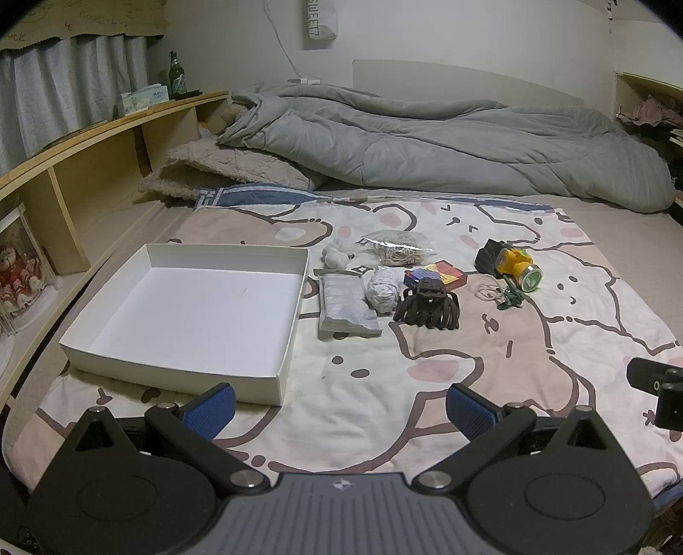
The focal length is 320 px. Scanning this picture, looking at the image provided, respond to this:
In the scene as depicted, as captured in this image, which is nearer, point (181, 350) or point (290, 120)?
point (181, 350)

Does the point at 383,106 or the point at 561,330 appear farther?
the point at 383,106

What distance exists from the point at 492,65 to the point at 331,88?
760 millimetres

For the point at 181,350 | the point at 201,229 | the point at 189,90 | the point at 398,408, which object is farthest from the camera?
the point at 189,90

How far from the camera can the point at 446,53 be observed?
97.0 cm

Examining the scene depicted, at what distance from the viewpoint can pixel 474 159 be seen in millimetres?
817

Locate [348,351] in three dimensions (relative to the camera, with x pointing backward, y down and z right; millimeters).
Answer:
(-399, 46, 9)

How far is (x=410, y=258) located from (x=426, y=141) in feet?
1.777

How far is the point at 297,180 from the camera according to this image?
81.6 centimetres

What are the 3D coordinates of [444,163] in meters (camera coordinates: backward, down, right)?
(-0.818, -0.436, 0.295)

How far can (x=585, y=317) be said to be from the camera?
1.349ft

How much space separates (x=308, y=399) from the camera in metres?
0.335

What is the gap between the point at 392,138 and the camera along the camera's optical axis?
864 mm

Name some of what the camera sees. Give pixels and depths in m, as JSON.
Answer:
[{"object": "crumpled paper ball", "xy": [381, 290], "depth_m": 0.435}, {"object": "yellow headlamp", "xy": [512, 265], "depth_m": 0.495}, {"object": "grey duvet", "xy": [426, 141], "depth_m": 0.846}, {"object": "green clip", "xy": [509, 299], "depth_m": 0.447}, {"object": "wooden shelf", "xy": [86, 171], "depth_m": 0.676}, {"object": "green bottle", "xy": [175, 77], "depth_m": 0.940}]

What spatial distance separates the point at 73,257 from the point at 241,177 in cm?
46.6

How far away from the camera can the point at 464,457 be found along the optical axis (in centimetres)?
6.9

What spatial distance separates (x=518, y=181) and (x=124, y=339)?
3.465 ft

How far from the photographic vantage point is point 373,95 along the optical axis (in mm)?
1050
